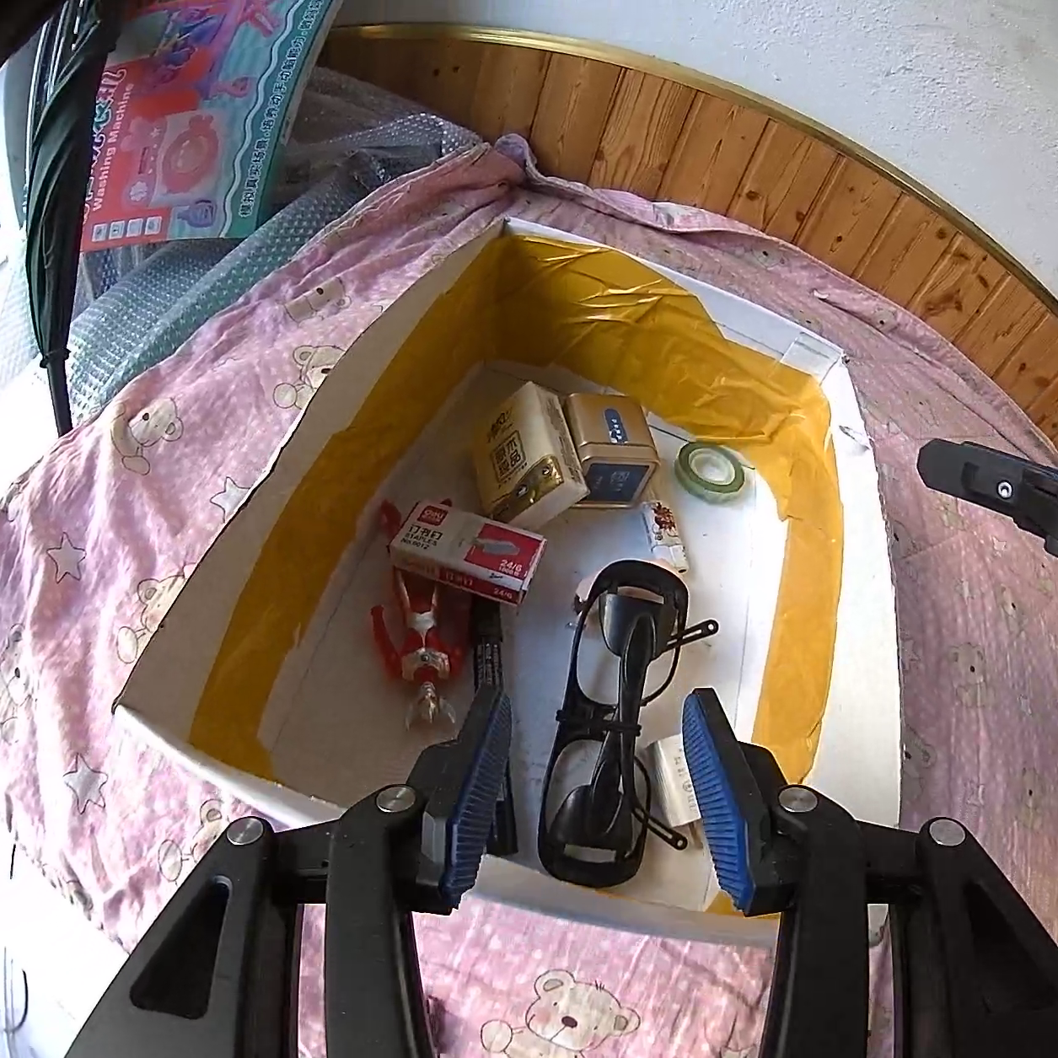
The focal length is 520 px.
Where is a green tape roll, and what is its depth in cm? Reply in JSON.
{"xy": [711, 469], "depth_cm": 35.2}
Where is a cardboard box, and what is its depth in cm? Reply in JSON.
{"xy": [861, 586], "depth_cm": 19.2}
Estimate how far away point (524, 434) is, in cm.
26.3
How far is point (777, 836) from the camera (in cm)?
7.0
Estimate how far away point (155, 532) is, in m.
0.216
